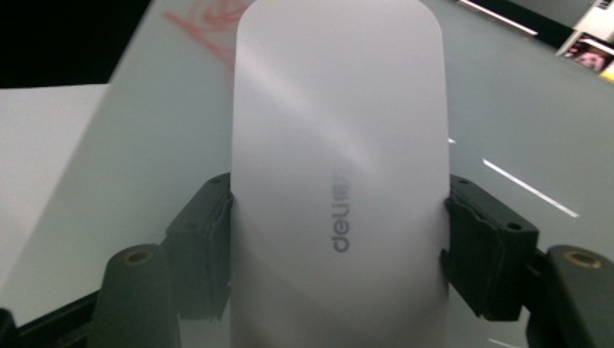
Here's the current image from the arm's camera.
Would you say pixel [26, 222] or pixel [186, 155] is farther from the camera?
=> I think pixel [26, 222].
Need the closer of pixel [317, 15] and pixel [526, 238] to the camera.
=> Pixel [526, 238] is nearer.
Estimate how far from the lens pixel [181, 34] is.
=> 15.2cm, roughly.
I'd like to know the distance between pixel [275, 134] and pixel [181, 34].
=> It comes to 10.1cm.
